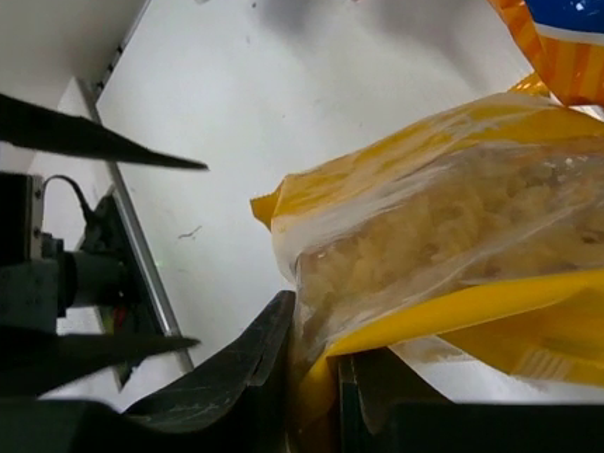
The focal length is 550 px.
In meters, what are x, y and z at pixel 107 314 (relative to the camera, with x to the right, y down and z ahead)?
(-0.225, 0.103, 0.653)

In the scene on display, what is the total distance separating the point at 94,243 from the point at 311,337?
1.991 feet

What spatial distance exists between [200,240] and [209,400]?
47.7 centimetres

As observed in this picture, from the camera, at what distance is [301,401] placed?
0.356 feet

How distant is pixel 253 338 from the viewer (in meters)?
0.107

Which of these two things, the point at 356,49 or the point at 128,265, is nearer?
the point at 356,49

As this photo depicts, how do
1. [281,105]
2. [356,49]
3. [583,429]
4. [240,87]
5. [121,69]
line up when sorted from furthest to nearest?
1. [121,69]
2. [240,87]
3. [281,105]
4. [356,49]
5. [583,429]

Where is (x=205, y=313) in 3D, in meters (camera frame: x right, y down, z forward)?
(-0.092, 0.084, 0.536)

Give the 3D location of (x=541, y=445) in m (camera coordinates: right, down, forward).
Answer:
(0.015, 0.013, 0.032)

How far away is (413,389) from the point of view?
0.082 meters

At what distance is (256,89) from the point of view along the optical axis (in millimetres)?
498

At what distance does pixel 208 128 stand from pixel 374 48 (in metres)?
0.204

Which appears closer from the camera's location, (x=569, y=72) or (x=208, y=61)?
(x=569, y=72)

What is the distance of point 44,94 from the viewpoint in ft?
2.494

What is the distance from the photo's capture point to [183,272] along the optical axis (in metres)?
0.565

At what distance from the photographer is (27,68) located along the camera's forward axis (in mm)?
714

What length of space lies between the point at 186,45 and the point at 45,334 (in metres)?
0.384

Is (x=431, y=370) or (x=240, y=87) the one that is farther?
(x=240, y=87)

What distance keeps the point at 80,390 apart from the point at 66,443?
2.485 ft

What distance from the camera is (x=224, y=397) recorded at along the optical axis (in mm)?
78

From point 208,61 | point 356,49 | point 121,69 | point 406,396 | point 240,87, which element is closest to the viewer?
point 406,396

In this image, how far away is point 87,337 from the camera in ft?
0.914

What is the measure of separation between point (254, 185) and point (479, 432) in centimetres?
46.4
